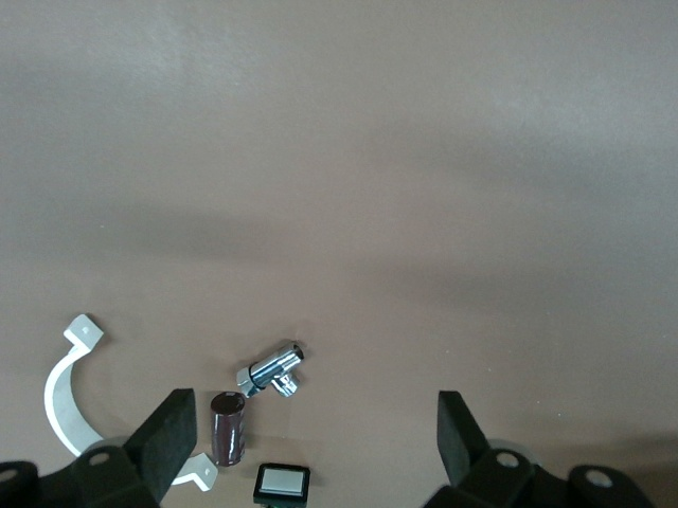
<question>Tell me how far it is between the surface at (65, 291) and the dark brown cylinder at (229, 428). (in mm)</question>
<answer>180 millimeters</answer>
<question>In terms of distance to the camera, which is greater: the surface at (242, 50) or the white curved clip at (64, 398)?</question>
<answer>the white curved clip at (64, 398)</answer>
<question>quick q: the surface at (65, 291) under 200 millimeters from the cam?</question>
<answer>no</answer>
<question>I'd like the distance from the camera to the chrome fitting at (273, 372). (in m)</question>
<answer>0.340 meters</answer>
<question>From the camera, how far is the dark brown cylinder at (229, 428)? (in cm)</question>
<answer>35.4 centimeters</answer>
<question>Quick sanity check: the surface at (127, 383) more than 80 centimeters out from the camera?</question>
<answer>no</answer>
